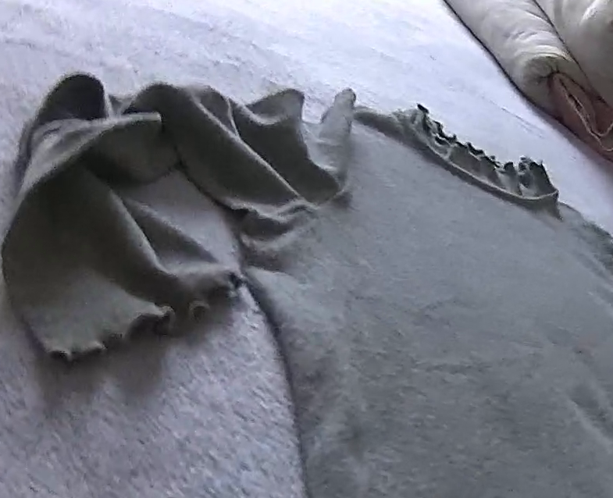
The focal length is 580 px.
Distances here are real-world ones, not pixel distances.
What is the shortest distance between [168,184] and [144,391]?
11.8 cm

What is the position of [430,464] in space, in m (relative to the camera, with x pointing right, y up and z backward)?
(0.049, -0.083, -0.214)

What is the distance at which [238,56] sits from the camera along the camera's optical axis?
423mm

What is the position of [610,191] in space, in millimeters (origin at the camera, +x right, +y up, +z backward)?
(360, 85, -636)

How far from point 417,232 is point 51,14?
0.290 metres

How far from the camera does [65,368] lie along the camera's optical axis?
178 mm

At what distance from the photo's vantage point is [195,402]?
19.0 cm

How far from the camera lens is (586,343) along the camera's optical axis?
34.0 cm

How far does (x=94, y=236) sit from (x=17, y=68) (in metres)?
0.158

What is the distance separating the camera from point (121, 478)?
15.9cm

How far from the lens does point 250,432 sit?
191 mm

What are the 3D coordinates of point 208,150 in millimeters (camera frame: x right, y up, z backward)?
(-47, 50, -282)

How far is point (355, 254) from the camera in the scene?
0.293 m

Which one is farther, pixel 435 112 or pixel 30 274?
pixel 435 112

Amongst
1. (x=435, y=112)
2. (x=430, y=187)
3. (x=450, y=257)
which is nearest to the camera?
(x=450, y=257)

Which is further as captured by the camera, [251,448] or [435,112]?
[435,112]

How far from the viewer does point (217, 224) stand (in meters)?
0.267

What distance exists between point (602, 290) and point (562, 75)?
445 mm

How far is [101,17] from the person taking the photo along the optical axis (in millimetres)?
385

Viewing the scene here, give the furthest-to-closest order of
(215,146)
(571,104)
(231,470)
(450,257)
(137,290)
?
(571,104), (450,257), (215,146), (137,290), (231,470)

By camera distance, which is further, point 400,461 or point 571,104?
point 571,104

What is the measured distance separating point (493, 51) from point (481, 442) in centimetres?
73.8

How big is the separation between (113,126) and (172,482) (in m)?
0.137
